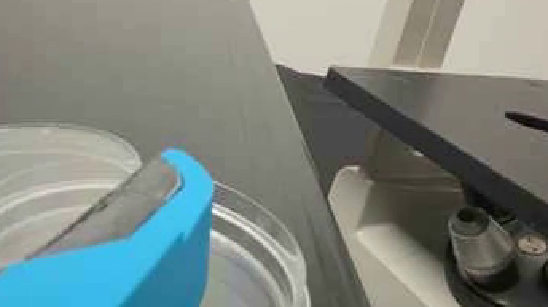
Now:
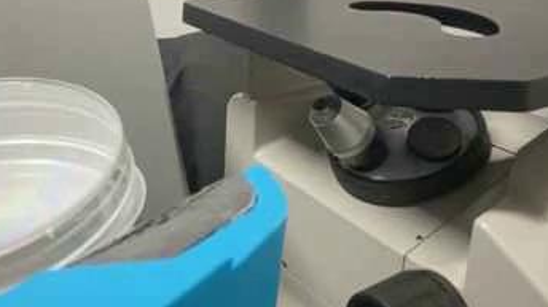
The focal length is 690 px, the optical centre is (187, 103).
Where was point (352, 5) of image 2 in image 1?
[510, 115]
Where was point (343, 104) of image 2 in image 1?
[489, 221]
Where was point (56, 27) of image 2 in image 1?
[181, 53]
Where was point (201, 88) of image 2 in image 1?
hidden
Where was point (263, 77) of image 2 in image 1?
[385, 157]
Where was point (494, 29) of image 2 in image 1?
out of view
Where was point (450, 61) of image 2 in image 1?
out of view
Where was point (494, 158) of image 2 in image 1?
out of view
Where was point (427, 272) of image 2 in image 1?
out of view
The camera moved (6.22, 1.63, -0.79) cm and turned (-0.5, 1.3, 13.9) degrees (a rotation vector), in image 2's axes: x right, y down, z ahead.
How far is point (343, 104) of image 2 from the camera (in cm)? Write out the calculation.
Same point in image 1: (489, 221)
Lens distortion: small
With the camera's turn undone = (489, 221) rotated by (0.5, -1.3, -13.9) degrees = (489, 140)
Shift in x = 489 - 343 = 146 px
Pixels from centre = 489 - 187 = 302 px
Depth = (focal length * move right - pixels from centre * move ahead) / shift = (690 * 6.22 - 302 * (-0.79)) / 146 = (4291.8 - (-238.58)) / 146 = 4530.38 / 146 = 31.0 cm
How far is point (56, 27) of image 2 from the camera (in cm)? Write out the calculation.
Same point in image 1: (181, 53)
Lens distortion: small
With the camera's turn undone = (181, 53) rotated by (0.5, -1.3, -13.9) degrees = (153, 52)
Shift in x = 153 - 56 = 97 px
Pixels from centre = 153 - 187 = -34 px
Depth = (focal length * move right - pixels from centre * move ahead) / shift = (690 * 6.22 - (-34) * (-0.79)) / 97 = (4291.8 - 26.86) / 97 = 4264.94 / 97 = 44.0 cm
